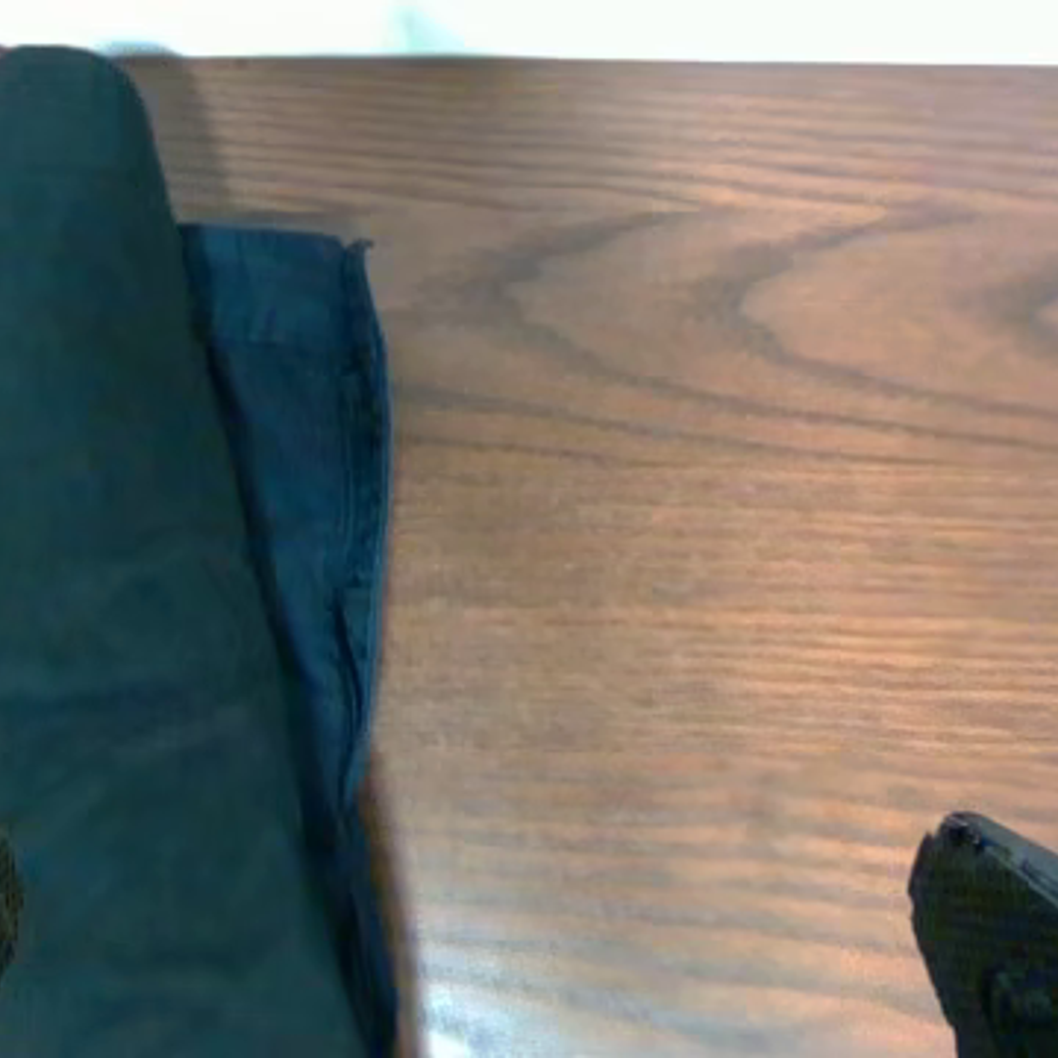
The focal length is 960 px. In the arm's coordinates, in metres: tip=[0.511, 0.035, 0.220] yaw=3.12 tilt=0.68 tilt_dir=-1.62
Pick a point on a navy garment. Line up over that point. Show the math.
Navy garment: at (295, 504)
Going straight down, the gripper lands at: (447, 780)
Offset right in the image ≈ -0.047 m
Offset up in the image ≈ 0.080 m
Image right, in the arm's axes = (cos(yaw), sin(yaw)) = (cos(3.12), sin(3.12)) = (-1.000, 0.022)
Image up, in the arm's axes = (-sin(yaw), cos(yaw)) = (-0.022, -1.000)
Move = offset right × image right + offset up × image up = -0.047 × (-1.000, 0.022) + 0.080 × (-0.022, -1.000) = (0.045, -0.081) m
Target = tip + move = (0.511, 0.035) + (0.045, -0.081) = (0.556, -0.046) m
Length of the move = √(0.045² + (-0.081)²) = 0.093 m
Lined up to begin with (within 0.02 m)? 0.093 ≥ 0.02, so no
